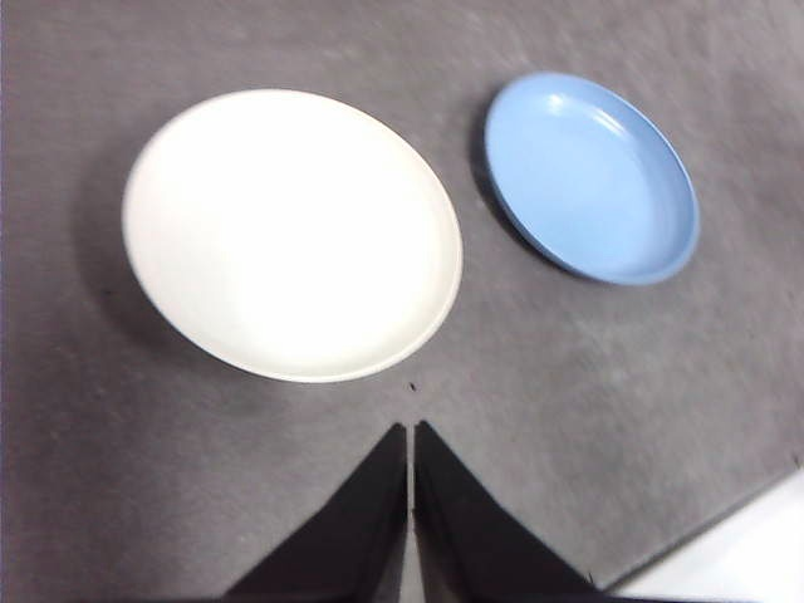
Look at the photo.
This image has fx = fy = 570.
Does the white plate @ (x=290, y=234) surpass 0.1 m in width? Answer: yes
